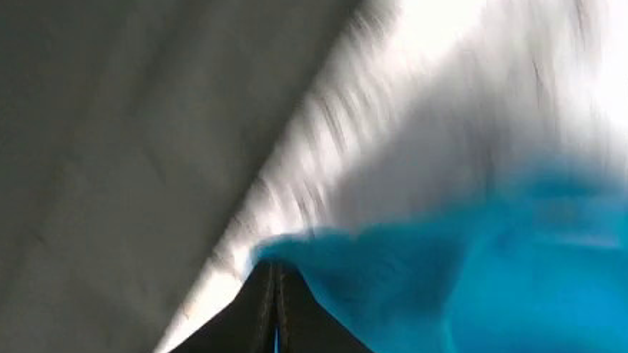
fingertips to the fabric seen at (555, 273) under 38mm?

No.

